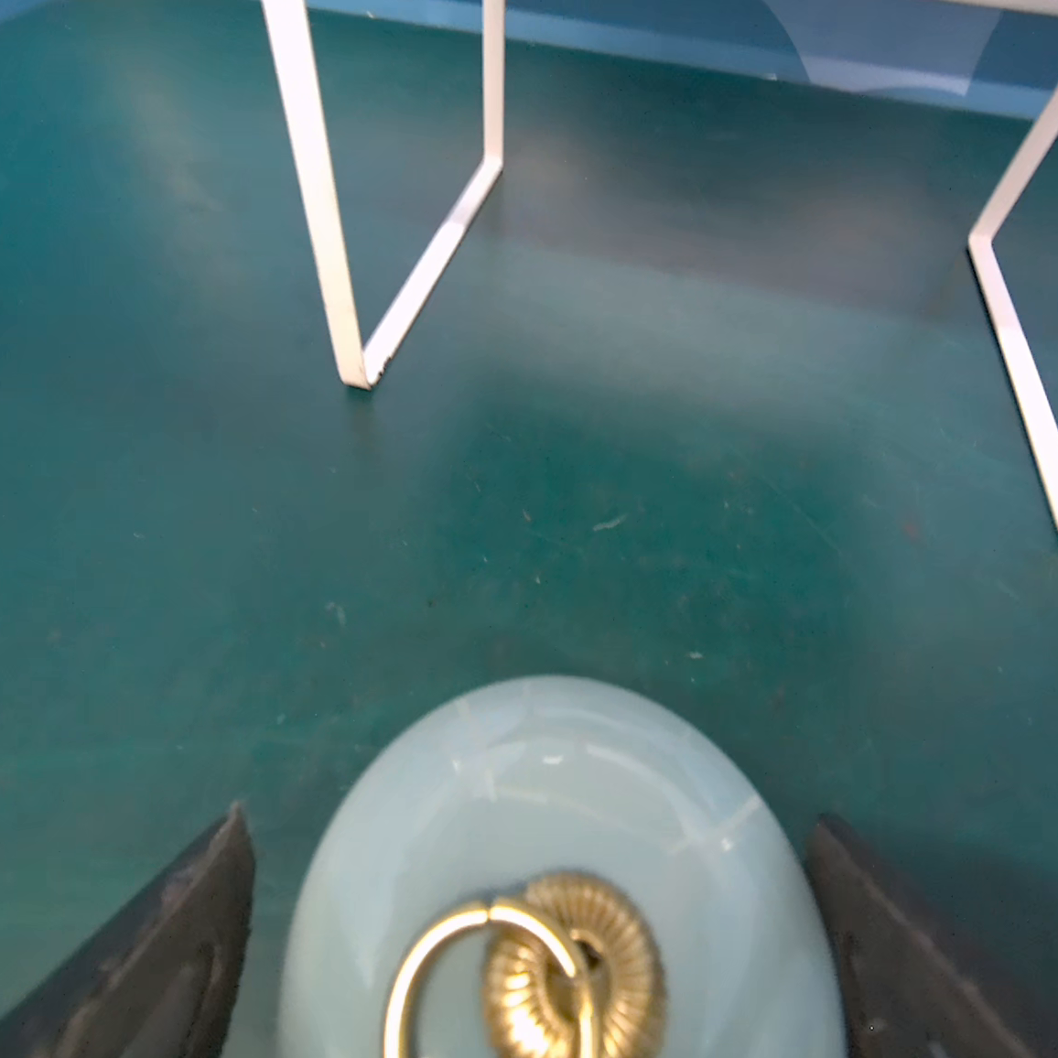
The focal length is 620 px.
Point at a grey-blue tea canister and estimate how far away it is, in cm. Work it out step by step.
Pixel: (550, 803)
Edge pixels: (303, 883), (805, 883)
Apparent size = 805 - 303 = 502 px
True size ≈ 6.7 cm
Distance from the camera = focal length × true size / apparent size = 620 × 6.7 / 502 = 8.3 cm
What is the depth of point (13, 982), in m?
0.148
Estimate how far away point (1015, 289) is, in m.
0.342
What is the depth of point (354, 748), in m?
0.184
